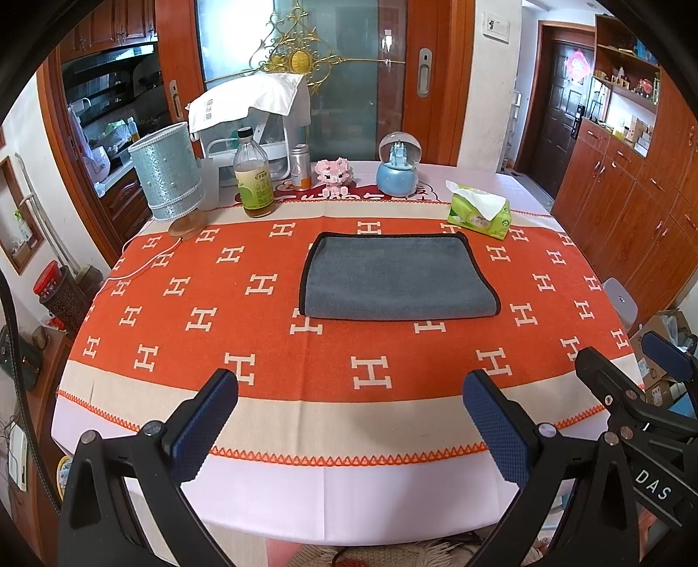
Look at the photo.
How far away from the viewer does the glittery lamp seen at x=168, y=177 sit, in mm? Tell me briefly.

I'd say 397 mm.

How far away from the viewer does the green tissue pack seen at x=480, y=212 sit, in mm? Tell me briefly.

I'd say 453 mm.

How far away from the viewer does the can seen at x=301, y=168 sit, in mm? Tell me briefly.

I'd say 592 mm.

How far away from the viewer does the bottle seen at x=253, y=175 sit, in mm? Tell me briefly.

I'd say 477 mm.

